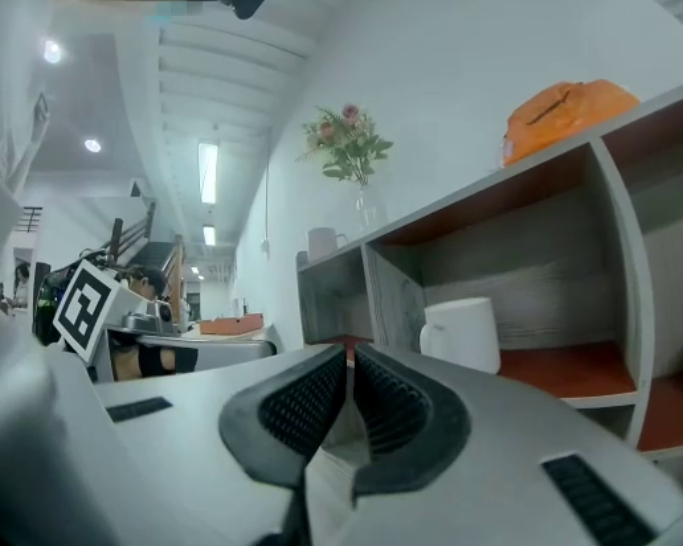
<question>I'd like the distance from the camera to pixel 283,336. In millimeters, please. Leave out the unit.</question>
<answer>1193</answer>
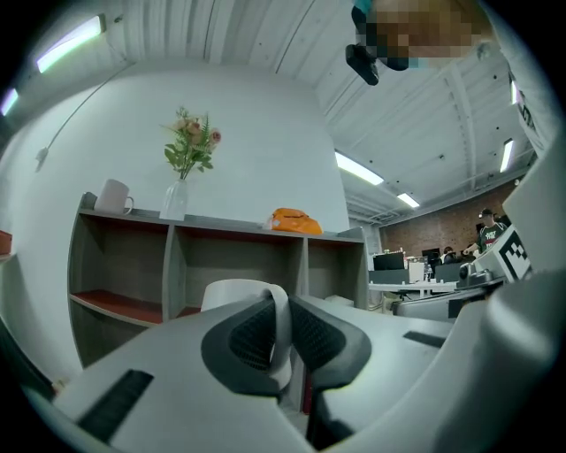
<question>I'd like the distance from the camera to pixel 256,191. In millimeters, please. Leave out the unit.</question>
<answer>475</answer>
